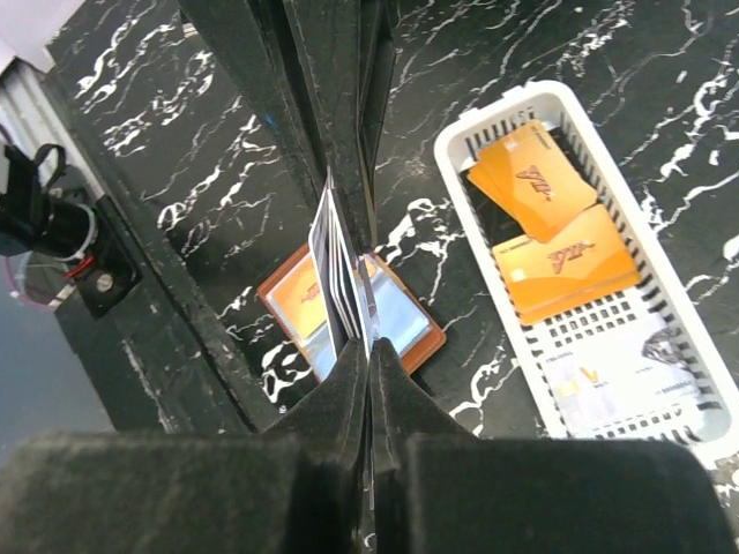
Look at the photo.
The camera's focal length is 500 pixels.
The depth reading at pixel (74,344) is 533 mm.
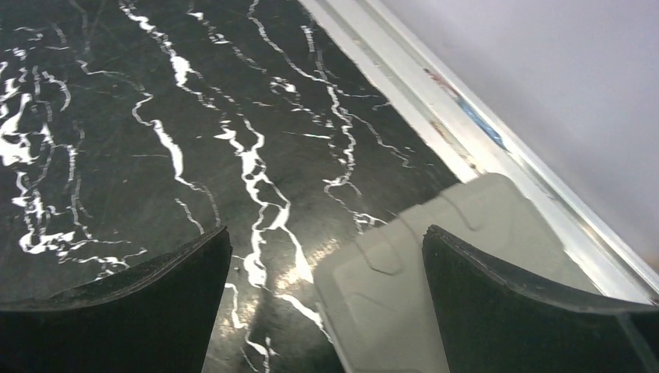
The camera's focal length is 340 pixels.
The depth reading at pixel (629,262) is 228 mm.
